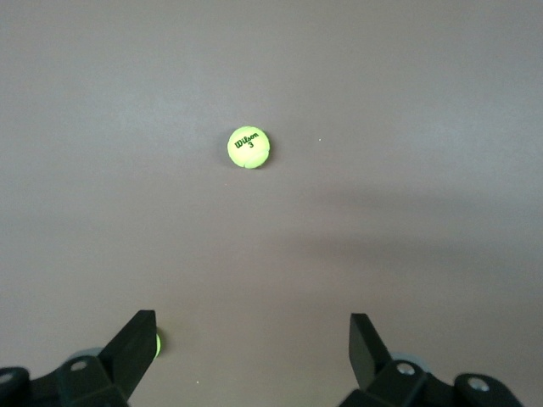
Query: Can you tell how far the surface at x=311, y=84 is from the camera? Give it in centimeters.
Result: 55.9 centimeters
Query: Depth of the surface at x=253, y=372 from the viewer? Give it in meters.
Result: 0.649 meters
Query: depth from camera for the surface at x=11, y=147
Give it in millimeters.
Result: 586 millimeters
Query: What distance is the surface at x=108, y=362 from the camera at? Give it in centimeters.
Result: 11.6 centimeters
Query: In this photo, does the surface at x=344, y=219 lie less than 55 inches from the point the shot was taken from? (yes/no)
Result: Yes
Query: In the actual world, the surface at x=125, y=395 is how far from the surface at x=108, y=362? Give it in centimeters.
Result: 1.7 centimeters
